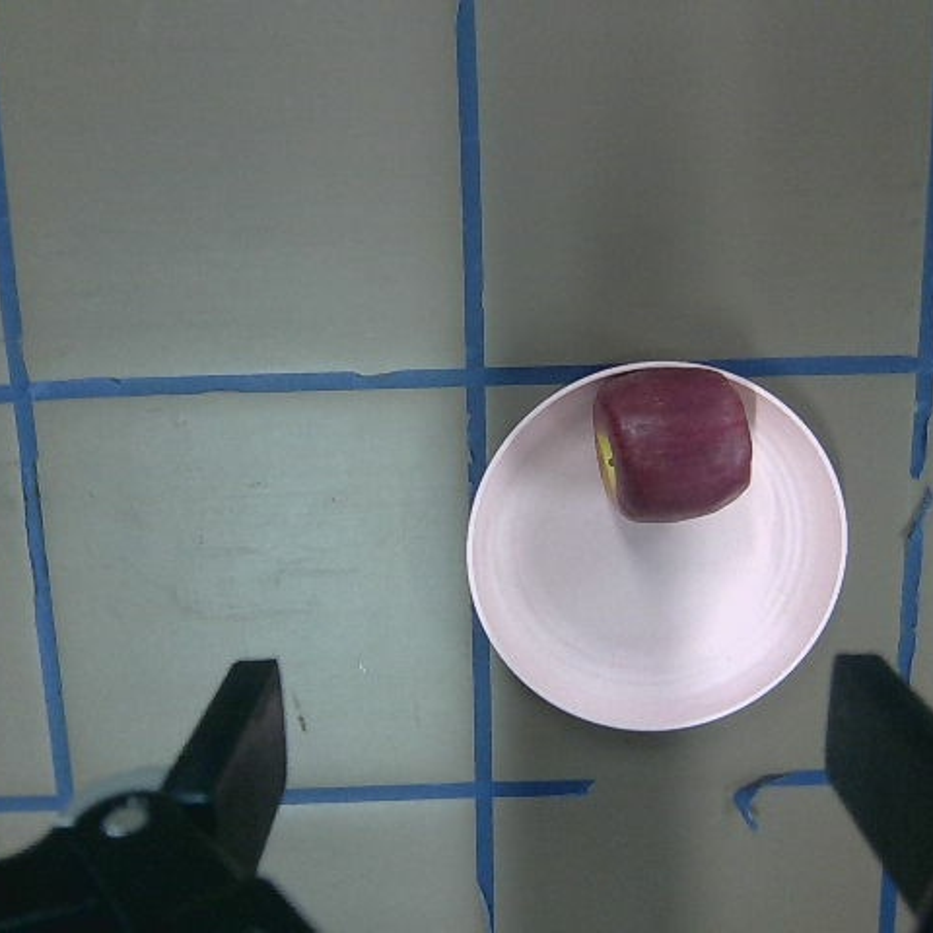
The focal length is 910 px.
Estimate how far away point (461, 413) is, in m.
0.486
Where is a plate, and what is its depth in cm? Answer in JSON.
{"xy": [642, 626], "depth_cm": 50.6}
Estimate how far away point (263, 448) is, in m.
0.488
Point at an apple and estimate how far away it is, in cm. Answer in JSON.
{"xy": [673, 442], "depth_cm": 41.0}
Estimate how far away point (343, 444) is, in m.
0.488
